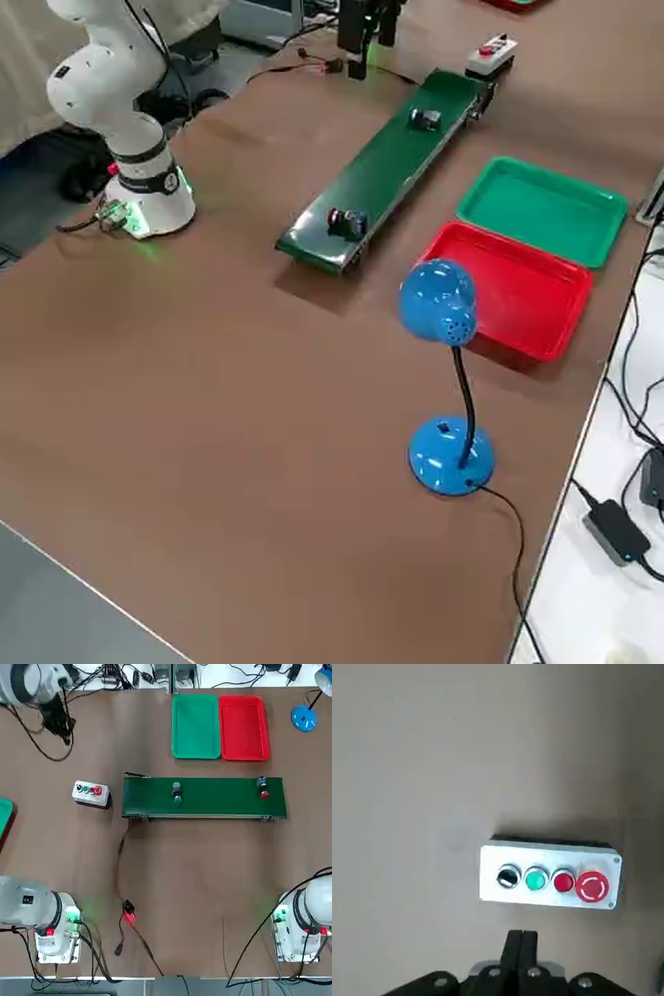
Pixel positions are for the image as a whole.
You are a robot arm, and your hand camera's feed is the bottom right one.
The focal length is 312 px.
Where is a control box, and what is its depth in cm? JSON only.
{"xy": [550, 880], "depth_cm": 37.2}
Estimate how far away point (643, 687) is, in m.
0.389
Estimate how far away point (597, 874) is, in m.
0.360
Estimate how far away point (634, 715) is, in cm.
39.6
